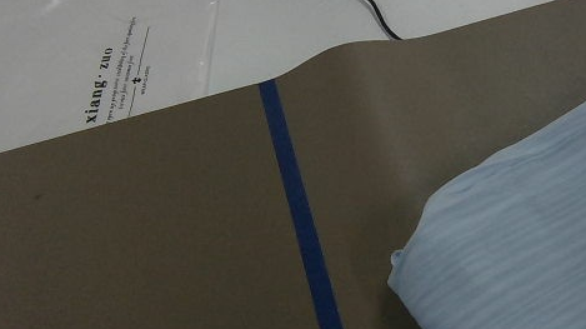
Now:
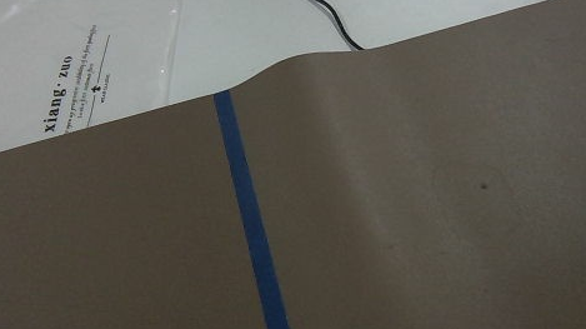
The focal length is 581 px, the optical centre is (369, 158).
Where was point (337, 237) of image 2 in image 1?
[388, 228]
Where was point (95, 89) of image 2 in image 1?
[135, 80]
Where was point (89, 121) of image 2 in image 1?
[130, 112]
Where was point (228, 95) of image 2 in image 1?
[273, 85]
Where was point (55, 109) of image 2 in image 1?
[96, 100]
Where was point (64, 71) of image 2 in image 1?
[105, 63]
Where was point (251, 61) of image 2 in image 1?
[290, 53]
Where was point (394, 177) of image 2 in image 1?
[445, 168]
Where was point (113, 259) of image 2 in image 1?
[160, 248]
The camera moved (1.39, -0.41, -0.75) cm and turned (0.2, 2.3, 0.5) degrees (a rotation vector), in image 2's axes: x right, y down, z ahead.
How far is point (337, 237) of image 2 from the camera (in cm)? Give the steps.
Same point in image 1: (388, 228)
Lens distortion: small
With the camera's turn undone = (388, 228) rotated by (-0.2, -2.3, -0.5) degrees = (365, 230)
Shift in x = 365 - 337 = 28 px
Pixels from centre = 365 - 369 = -4 px
Depth = (focal length · move right - pixels from centre · move ahead) / shift = (581 · 1.39 - (-4) · (-0.75)) / 28 = (807.59 - 3) / 28 = 804.59 / 28 = 28.7 cm
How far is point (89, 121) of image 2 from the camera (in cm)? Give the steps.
Same point in image 1: (130, 112)
Lens distortion: small
With the camera's turn undone = (130, 112) rotated by (-0.2, -2.3, -0.5) degrees = (102, 115)
Shift in x = 102 - 89 = 13 px
Pixels from centre = 102 - 369 = -267 px
Depth = (focal length · move right - pixels from centre · move ahead) / shift = (581 · 1.39 - (-267) · (-0.75)) / 13 = (807.59 - 200.25) / 13 = 607.34 / 13 = 46.7 cm
